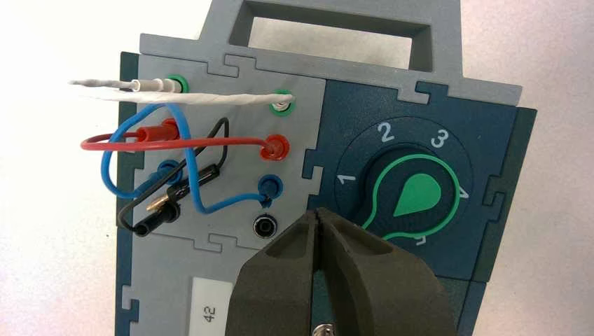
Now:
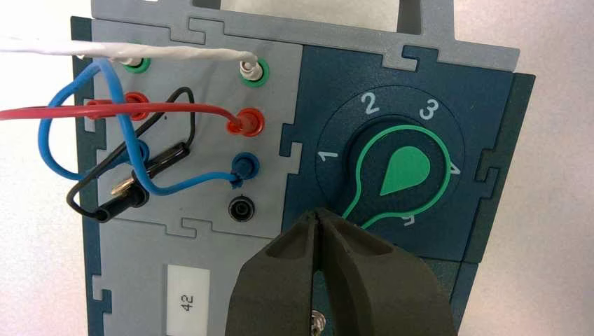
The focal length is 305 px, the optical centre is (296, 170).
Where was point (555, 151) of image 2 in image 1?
[559, 176]
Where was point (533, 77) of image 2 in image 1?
[534, 111]
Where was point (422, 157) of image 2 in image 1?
[434, 183]
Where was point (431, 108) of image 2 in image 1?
[441, 138]
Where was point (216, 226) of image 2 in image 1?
[240, 242]
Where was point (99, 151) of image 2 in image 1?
[137, 170]
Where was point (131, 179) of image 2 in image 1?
[166, 196]
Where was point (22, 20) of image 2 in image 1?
[65, 49]
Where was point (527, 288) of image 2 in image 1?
[535, 310]
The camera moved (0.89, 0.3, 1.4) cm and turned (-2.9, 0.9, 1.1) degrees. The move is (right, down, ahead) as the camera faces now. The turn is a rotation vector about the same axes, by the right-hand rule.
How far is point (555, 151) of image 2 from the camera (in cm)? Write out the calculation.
In image 1: (559, 176)
Lens distortion: small
With the camera's turn undone = (559, 176) rotated by (2.9, -0.9, -1.1) degrees = (551, 156)
Disparity in y = 156 - 151 = 5 px, too small to triangulate
Estimated depth ≈ 23.5 cm
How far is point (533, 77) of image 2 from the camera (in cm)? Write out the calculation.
In image 1: (534, 111)
Lens distortion: small
With the camera's turn undone = (534, 111) rotated by (2.9, -0.9, -1.1) degrees = (528, 91)
Disparity in y = 91 - 77 = 14 px
Pixels from centre = 91 - 170 = -79 px
Depth = (focal length · move down - pixels from centre · move ahead) / disparity = (305 · 0.3 - (-79) · 1.4) / 14 = (91.5 - (-110.6)) / 14 = 202.1 / 14 = 14.4 cm
